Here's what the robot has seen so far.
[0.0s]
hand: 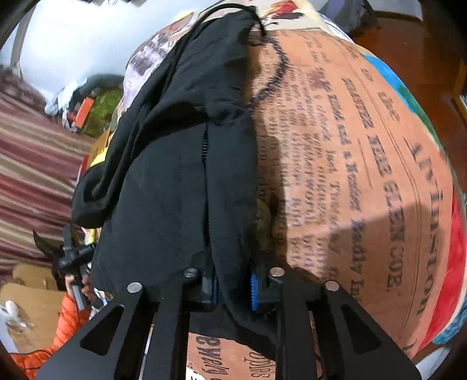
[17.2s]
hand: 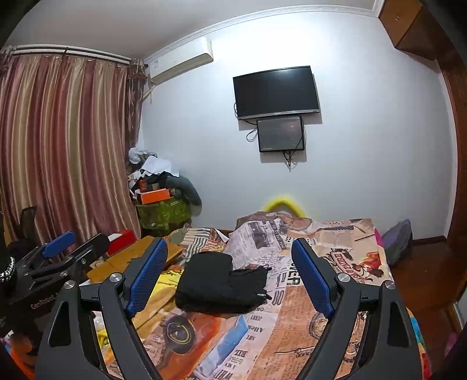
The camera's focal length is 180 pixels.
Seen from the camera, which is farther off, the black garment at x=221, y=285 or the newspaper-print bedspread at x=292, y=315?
My answer is the black garment.

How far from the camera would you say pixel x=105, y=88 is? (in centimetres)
Close to 139.0 cm.

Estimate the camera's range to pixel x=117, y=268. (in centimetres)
73.4 cm or so.

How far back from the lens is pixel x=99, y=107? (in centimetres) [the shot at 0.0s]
It's roughly 119.3 cm from the lens.

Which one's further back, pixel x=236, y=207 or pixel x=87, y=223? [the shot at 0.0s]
Pixel x=87, y=223 is the more distant one.

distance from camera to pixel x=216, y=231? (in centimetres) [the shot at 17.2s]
117.0 cm or so.

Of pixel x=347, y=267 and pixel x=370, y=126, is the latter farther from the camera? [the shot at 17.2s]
yes

